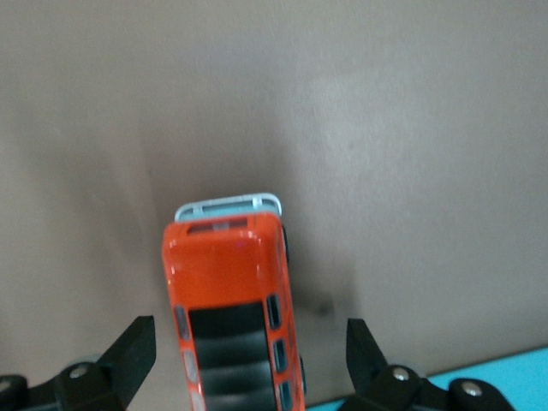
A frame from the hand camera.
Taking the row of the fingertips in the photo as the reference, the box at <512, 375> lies below it.
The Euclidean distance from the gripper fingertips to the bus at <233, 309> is 0.049 meters.
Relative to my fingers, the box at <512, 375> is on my right.
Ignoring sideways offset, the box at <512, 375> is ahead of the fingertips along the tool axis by 0.005 meters.
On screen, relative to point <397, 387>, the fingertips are higher.
